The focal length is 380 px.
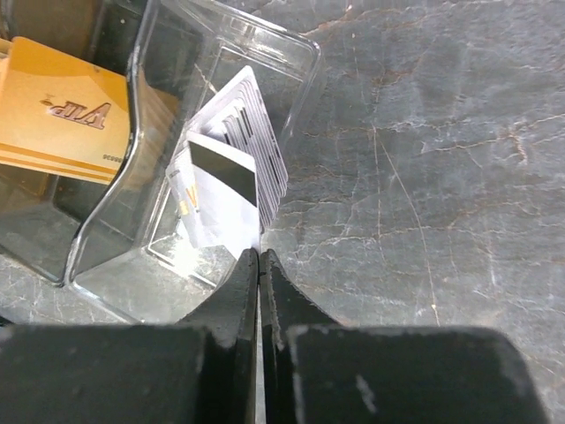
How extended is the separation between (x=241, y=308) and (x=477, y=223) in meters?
0.168

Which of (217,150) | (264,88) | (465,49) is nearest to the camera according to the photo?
(217,150)

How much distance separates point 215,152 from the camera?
159mm

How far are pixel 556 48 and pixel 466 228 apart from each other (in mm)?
96

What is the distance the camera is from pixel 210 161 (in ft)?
0.537

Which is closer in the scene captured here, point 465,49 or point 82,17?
point 465,49

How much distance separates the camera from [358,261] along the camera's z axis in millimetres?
228

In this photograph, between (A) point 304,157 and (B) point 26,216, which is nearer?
(A) point 304,157

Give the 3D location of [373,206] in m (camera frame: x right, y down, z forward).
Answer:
(0.052, -0.003, 0.221)

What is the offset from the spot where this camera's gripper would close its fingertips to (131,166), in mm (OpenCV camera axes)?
(-73, -42, 55)

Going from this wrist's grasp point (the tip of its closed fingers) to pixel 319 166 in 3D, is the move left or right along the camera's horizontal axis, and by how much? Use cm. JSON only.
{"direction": "right", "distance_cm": 3.0}

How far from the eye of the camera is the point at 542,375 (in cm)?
21.4

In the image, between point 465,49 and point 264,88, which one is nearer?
point 465,49

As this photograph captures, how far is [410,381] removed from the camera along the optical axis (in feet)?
0.105

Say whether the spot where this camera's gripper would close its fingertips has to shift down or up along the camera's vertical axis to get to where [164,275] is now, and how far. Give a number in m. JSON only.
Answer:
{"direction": "down", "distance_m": 0.026}

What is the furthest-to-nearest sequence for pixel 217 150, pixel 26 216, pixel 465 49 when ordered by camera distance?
1. pixel 26 216
2. pixel 465 49
3. pixel 217 150

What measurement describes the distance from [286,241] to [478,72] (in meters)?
0.137

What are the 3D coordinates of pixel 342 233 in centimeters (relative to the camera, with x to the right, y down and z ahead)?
(3.5, 1.3, 22.7)

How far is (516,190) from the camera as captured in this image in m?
0.203

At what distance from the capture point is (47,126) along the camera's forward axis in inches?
7.74

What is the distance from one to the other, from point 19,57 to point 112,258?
0.397 ft

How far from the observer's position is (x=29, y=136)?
194mm

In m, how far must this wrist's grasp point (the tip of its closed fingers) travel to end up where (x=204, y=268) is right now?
0.114

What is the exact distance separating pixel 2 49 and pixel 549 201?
11.50 inches

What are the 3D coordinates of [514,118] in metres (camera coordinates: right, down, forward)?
(0.117, -0.047, 0.198)

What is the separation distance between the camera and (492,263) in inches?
8.31

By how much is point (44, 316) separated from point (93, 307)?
51 mm
